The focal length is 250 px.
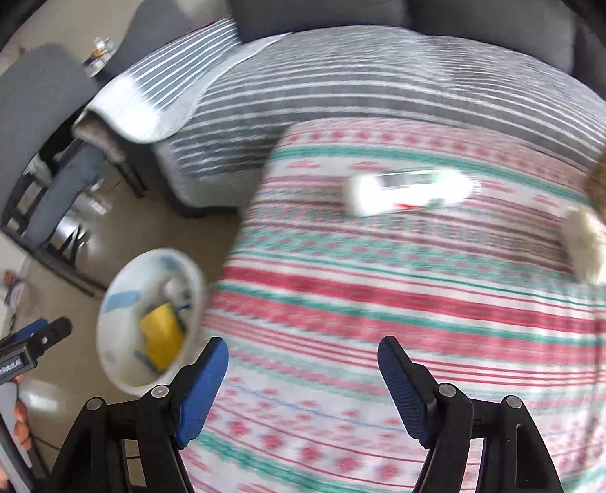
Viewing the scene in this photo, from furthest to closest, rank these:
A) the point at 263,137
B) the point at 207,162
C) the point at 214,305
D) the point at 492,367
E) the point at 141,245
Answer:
1. the point at 141,245
2. the point at 207,162
3. the point at 263,137
4. the point at 214,305
5. the point at 492,367

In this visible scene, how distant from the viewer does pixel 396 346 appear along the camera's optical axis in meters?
0.094

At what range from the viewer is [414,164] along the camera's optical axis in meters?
0.239

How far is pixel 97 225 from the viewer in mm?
1074

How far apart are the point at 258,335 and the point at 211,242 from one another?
580mm

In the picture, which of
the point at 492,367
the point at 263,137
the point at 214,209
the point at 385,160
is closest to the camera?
the point at 492,367

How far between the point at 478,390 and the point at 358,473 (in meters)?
0.102

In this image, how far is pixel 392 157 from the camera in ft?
0.817

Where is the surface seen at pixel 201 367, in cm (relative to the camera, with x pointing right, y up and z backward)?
(-3.9, -4.5, -8.2)

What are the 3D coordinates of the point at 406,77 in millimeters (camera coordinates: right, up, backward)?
(140, 238, -269)

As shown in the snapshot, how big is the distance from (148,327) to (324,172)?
292 millimetres

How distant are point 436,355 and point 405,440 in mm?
64

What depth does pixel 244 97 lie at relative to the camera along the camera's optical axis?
0.353m

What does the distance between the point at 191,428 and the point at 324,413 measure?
0.114m

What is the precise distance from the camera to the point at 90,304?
74.8 cm

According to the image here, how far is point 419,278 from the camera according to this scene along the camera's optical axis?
0.180m

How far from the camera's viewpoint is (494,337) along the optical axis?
13.9 cm

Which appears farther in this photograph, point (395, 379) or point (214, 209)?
point (214, 209)

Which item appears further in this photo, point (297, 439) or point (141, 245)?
point (141, 245)

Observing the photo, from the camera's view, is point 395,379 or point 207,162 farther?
point 207,162

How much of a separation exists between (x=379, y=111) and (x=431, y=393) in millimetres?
327

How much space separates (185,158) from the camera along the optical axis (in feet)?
1.525

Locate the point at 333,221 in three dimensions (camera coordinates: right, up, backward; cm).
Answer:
(2.7, 2.3, -22.7)
